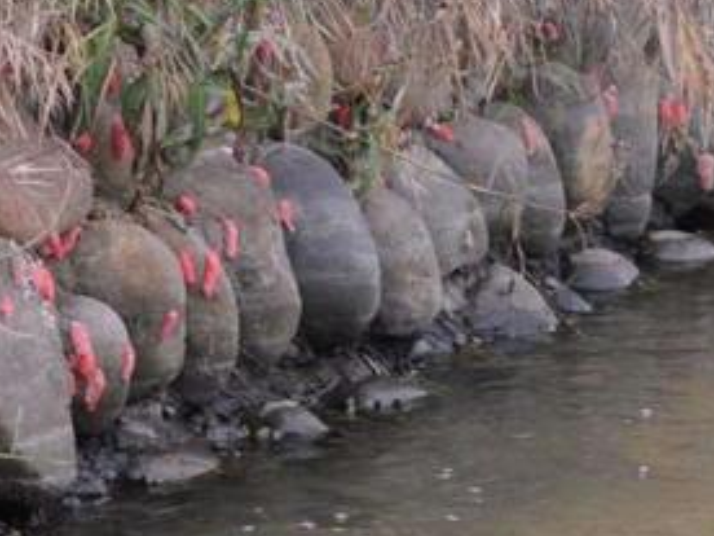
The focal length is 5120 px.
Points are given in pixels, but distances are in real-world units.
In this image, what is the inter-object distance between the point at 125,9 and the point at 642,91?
9.66 feet

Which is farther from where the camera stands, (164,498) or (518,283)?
(518,283)

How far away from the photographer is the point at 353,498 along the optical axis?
9.10 m

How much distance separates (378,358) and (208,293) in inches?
42.8

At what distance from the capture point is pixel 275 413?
9729 mm

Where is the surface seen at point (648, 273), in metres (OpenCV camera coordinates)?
(0.67, 0.01, 11.78)

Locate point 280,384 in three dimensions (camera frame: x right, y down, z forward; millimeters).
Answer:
(-149, 227, 9972)

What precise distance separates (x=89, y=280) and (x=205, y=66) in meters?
0.49

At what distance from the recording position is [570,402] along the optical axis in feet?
32.9

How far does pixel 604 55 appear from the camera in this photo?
11573mm

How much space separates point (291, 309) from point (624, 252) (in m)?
2.28

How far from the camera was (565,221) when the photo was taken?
37.5 ft

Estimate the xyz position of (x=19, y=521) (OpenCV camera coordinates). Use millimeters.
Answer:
(-574, 431, 8709)

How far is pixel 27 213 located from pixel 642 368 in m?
2.08

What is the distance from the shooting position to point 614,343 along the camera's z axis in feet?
35.2

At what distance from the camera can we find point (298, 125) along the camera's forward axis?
10.2m

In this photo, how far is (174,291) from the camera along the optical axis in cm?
914

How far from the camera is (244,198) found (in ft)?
31.8

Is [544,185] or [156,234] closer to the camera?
[156,234]

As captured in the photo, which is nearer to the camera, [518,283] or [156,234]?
[156,234]

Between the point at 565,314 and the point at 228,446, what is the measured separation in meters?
1.76
